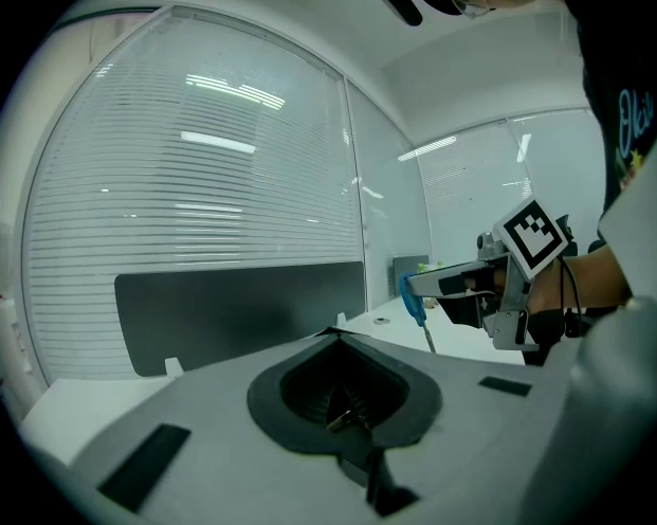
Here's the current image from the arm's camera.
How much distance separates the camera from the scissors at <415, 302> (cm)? That's 18.7 cm.
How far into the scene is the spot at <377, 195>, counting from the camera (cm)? The camera is 87.7 cm from the spot at <377, 195>.
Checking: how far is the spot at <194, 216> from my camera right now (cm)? Depth: 33.8 cm.
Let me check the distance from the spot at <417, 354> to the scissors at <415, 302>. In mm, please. About 135 mm, straight-line.
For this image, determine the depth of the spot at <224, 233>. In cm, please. Roughly 39.3 cm from the viewpoint.
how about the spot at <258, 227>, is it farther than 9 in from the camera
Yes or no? yes
